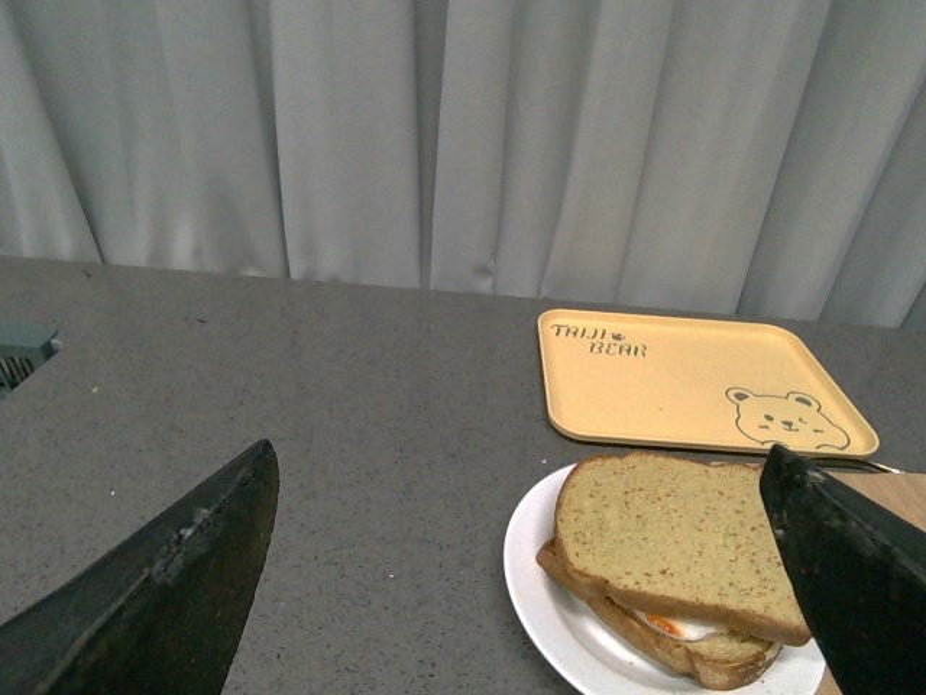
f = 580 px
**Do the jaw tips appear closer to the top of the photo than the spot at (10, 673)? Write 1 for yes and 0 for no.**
1.

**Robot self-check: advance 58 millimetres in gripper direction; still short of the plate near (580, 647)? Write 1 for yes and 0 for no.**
1

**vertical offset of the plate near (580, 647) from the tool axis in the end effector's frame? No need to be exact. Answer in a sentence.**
The gripper's vertical error to the plate near (580, 647), expressed in its own frame, is 247 millimetres down.

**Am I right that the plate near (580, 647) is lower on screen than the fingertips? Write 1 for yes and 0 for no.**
1.

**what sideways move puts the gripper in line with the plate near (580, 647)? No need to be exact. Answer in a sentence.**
The horizontal offset in the image from the tool tip to the plate near (580, 647) is 59 millimetres right.

